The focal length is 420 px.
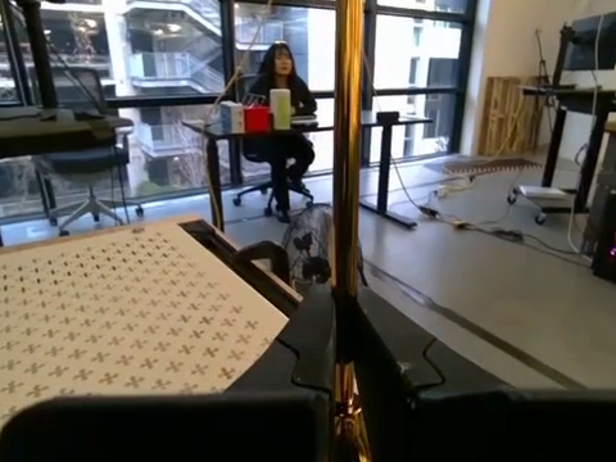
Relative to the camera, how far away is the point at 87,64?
3210 mm

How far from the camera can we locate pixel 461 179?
422.9 cm

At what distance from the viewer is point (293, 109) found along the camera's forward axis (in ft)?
8.65

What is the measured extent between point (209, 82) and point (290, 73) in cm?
124.4

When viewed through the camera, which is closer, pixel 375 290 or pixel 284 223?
pixel 375 290

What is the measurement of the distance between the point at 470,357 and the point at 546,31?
16.479 feet

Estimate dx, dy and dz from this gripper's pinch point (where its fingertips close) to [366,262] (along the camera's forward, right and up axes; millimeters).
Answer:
(2471, 351, -176)

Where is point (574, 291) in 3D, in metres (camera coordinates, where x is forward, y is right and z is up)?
(2.219, 1.432, -0.328)

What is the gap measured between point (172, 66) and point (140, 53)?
0.867 feet

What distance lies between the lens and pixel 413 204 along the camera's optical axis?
11.649 ft

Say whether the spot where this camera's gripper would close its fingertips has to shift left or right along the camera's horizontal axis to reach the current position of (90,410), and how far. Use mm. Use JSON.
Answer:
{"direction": "left", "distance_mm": 29}

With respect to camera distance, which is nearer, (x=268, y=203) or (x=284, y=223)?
(x=284, y=223)

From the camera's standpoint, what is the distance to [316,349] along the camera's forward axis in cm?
7.0

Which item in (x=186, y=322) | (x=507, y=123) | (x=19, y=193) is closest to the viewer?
(x=186, y=322)

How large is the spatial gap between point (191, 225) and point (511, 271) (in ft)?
7.39

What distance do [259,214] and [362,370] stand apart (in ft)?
10.89

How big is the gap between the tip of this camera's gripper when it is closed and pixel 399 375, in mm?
46

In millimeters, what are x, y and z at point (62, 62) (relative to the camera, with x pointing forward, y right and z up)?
(3113, -1853, 1271)

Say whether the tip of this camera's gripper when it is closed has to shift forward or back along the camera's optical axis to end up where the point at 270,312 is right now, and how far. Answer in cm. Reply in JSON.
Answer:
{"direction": "forward", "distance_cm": 10.0}

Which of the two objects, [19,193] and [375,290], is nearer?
[375,290]

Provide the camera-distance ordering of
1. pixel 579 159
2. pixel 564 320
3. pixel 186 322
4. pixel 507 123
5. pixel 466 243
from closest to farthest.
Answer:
pixel 186 322 < pixel 564 320 < pixel 466 243 < pixel 579 159 < pixel 507 123

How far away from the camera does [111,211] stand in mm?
3192

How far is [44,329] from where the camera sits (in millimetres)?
197

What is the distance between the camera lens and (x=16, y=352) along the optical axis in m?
0.18

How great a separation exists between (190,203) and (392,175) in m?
2.06

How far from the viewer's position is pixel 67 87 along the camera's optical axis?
3092mm

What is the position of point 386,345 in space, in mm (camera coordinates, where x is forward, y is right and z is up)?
(71, 14, -20)
